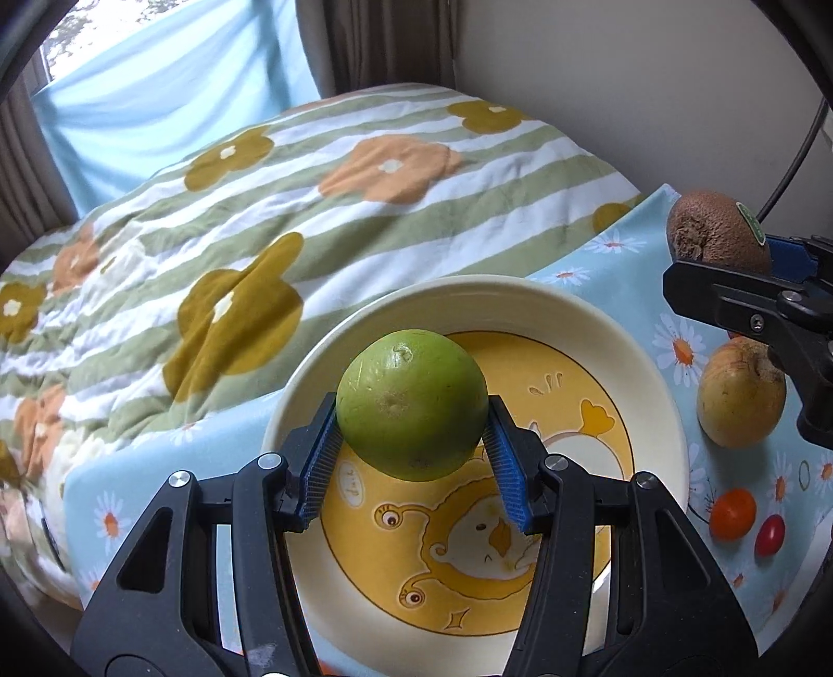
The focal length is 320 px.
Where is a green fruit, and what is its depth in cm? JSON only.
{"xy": [412, 400], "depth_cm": 9.3}
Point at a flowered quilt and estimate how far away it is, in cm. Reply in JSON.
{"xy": [183, 302], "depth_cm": 43.8}
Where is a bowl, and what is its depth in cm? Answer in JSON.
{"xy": [412, 577], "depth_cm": 11.0}
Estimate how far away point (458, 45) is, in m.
0.89
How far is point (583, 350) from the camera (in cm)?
15.6
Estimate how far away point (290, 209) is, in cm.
53.6
